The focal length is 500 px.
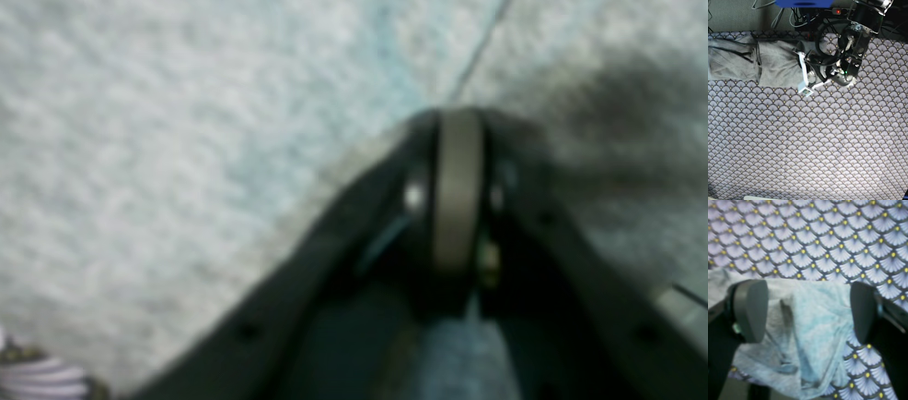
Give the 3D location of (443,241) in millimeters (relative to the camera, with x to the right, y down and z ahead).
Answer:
(17, 8, 95)

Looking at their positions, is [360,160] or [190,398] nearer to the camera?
[190,398]

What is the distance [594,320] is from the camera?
0.061 meters

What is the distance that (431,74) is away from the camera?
0.108 m

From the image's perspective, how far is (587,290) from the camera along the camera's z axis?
0.066m

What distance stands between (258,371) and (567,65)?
0.291ft

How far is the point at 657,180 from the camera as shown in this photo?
0.363 ft

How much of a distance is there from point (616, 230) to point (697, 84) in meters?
0.039

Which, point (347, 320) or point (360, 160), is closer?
point (347, 320)

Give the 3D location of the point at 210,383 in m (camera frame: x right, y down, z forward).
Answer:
(-0.016, 0.021, 0.062)

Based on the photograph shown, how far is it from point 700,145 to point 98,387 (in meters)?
0.150

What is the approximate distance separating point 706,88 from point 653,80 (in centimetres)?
1.3

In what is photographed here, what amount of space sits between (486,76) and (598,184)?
3.7 cm

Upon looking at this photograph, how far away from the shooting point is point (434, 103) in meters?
0.110

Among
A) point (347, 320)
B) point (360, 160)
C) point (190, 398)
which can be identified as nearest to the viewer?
point (190, 398)

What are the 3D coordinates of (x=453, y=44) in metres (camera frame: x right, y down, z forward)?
(0.022, -0.033, 0.105)

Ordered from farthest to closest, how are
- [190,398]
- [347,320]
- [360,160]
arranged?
[360,160], [347,320], [190,398]

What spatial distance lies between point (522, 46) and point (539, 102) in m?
0.014

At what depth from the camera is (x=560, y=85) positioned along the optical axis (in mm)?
107

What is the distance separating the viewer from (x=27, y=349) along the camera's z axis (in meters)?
0.118

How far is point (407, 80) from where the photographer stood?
10.8 cm

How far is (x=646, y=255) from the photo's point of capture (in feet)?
0.371
